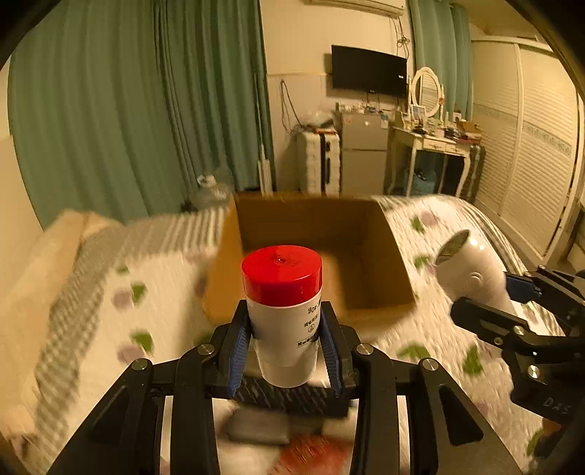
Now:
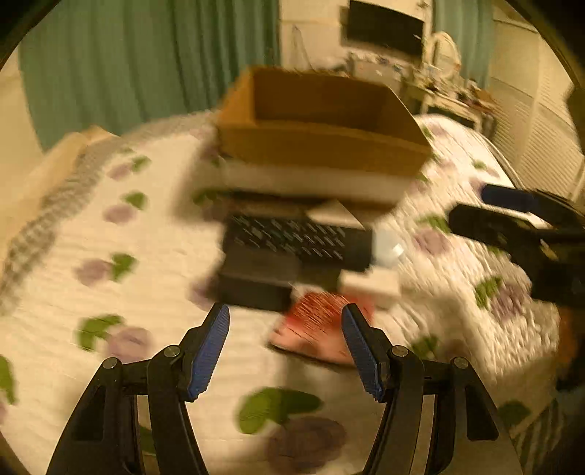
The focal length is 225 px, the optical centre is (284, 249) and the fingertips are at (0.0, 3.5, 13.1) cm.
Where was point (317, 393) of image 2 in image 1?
out of view
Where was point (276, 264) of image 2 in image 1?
[271, 422]
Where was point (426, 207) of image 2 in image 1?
[409, 334]
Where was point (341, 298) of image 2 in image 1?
[323, 440]
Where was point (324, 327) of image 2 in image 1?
[308, 467]
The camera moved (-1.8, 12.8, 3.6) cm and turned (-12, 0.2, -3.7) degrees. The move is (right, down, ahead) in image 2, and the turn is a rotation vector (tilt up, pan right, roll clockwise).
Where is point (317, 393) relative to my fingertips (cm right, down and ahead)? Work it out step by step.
Same point in image 1: out of view, so can't triangulate
Depth by eye ≈ 12.2 cm
Right of the camera ≈ 2.1 cm
Down from the camera ≈ 9.2 cm
Offset = (right, down, depth) - fingertips = (2.1, 9.2, 12.2) - (0.0, 3.5, 13.1) = (2.1, 5.7, -0.9) cm
Between the fingers? no
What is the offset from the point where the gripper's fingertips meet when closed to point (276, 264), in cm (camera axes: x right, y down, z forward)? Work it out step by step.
Same point in image 1: (271, 422)
Lens distortion: too large to triangulate
Depth by eye ≈ 18.4 cm
Right of the camera = (x - centre x) * depth / focal length = (276 - 284) * 18.4 / 225 = -0.7 cm
Down from the camera = (y - centre y) * depth / focal length = (264 - 249) * 18.4 / 225 = 1.2 cm
Offset = (right, down, depth) - fingertips = (-0.7, 1.2, 18.4) - (0.0, 3.5, 13.1) = (-0.7, -2.3, 5.3) cm
Between the fingers? no
